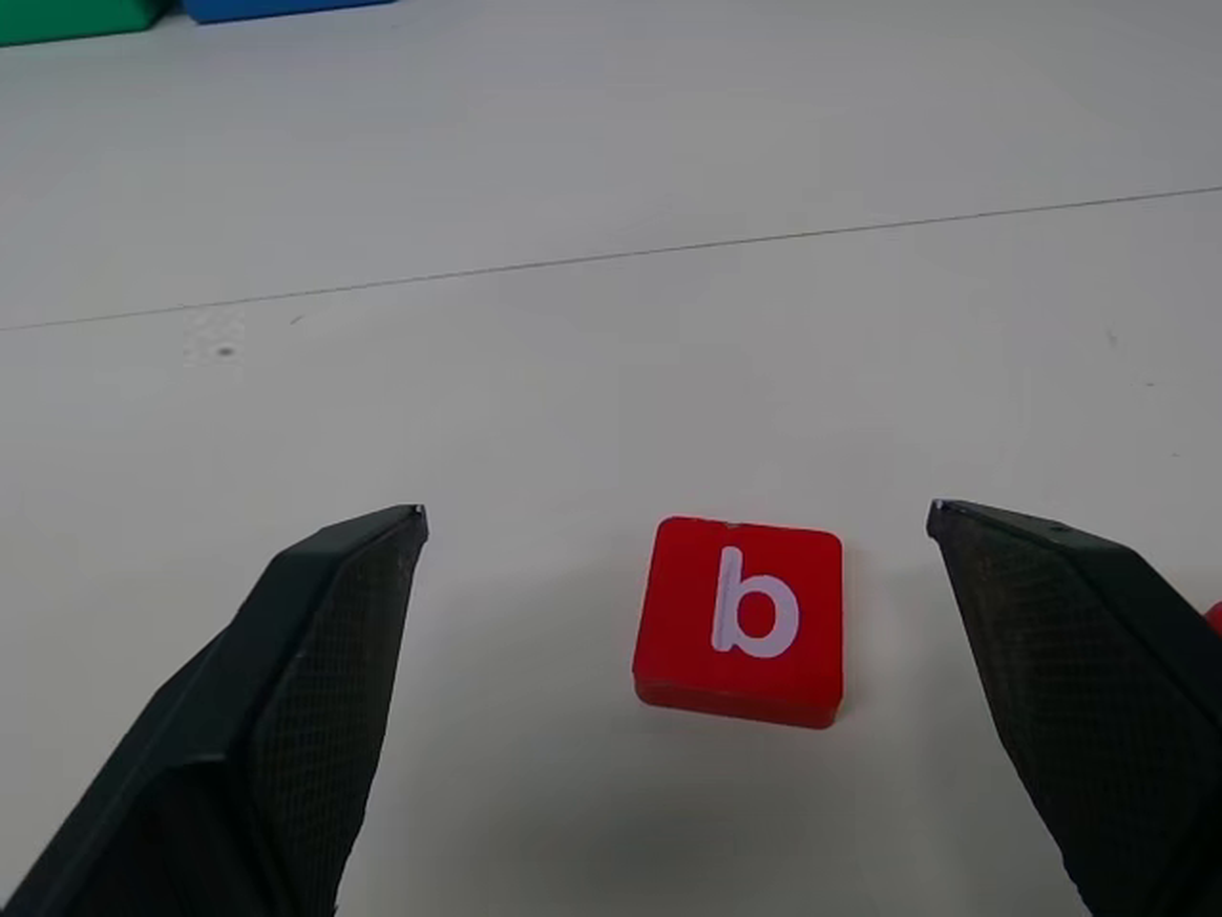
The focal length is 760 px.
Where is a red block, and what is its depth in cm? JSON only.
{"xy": [739, 639], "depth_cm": 12.1}
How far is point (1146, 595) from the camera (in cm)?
6.9
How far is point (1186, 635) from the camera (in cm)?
6.4
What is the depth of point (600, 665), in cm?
12.8
